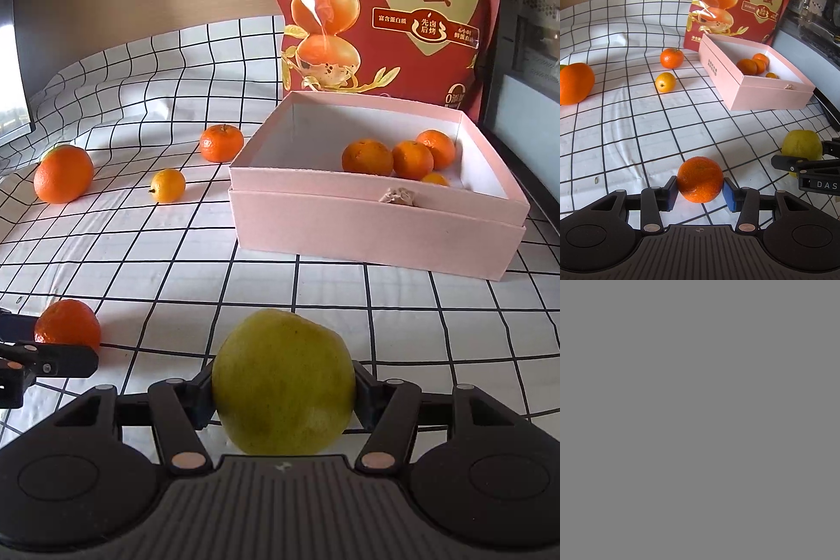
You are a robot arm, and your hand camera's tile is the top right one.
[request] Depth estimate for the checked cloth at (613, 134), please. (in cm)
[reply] Roughly 19.1 cm.
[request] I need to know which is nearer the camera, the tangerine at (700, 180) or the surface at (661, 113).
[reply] The tangerine at (700, 180).
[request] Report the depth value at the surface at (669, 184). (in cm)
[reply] Roughly 11.9 cm.
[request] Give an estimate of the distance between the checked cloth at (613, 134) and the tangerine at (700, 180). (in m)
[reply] Roughly 0.137 m.
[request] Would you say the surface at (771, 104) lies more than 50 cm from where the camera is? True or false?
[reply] False.
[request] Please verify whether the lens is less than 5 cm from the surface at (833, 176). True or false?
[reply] False.
